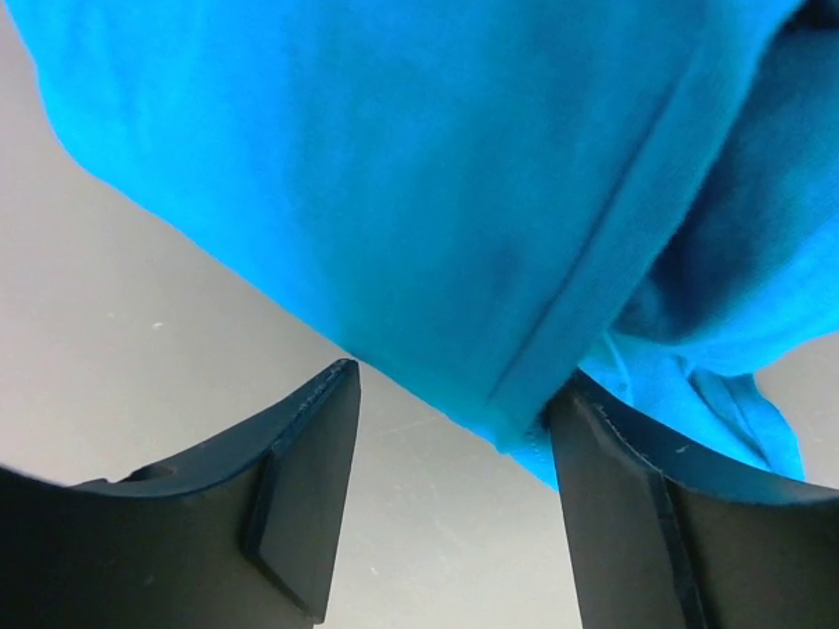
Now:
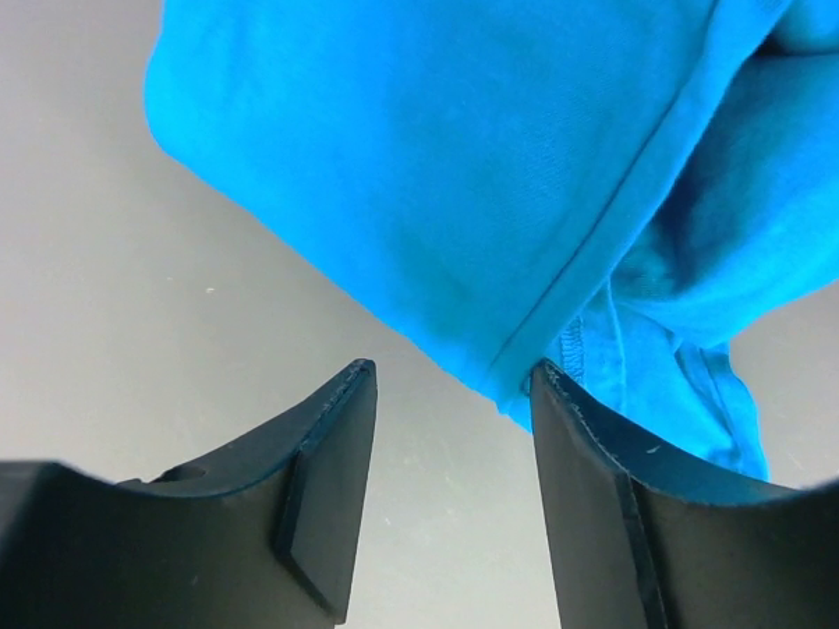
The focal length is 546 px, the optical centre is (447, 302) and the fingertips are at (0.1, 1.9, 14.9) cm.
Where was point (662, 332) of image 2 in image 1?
[673, 359]
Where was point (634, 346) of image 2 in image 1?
[642, 371]
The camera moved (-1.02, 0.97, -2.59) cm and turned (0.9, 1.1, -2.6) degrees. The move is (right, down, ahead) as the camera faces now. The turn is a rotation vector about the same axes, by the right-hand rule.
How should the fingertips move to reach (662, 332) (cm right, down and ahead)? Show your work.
Match in image 1: (673, 359)
Lens distortion: small
Corrected for the turn = (673, 359) rotated by (-0.9, -1.1, 2.6) degrees = (658, 377)
Parallax in y = 377 - 332 = 45 px
Pixels from centre = 377 - 302 = 75 px
Depth = (focal length · move down - pixels from centre · move ahead) / parallax = (546 · 0.97 - 75 · (-2.59)) / 45 = (529.62 - (-194.25)) / 45 = 723.87 / 45 = 16.1 cm
Right of the camera = (x - centre x) · depth / focal length = (662 - 447) · 16.1 / 546 = 6.3 cm
Down from the camera = (y - centre y) · depth / focal length = (332 - 302) · 16.1 / 546 = 0.9 cm
Offset = (right, down, depth) - fingertips = (6.3, 0.9, 16.1) - (0.1, 1.9, 14.9) = (6.2, -1.0, 1.2) cm
If I closed now, would that point be between the fingertips? no
